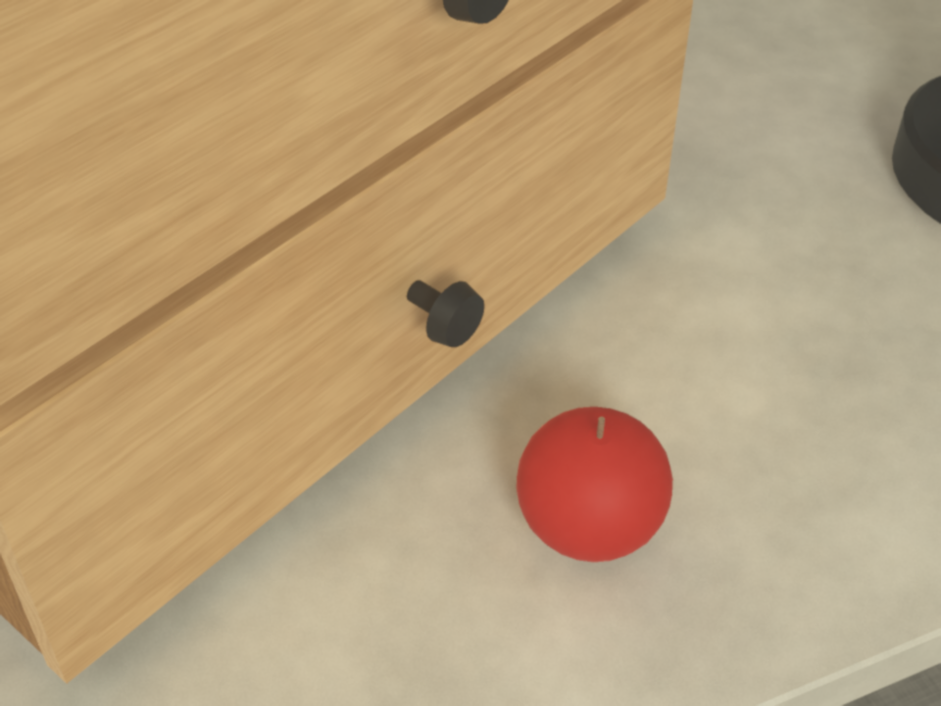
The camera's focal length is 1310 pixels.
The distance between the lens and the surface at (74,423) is 42.0 cm.
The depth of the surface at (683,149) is 75.3 cm.
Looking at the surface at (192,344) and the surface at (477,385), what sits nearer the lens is the surface at (192,344).
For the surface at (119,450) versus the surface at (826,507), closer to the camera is the surface at (119,450).
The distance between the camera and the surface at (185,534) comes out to 49.8 cm.
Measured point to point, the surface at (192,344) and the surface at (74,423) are 4.9 cm apart.
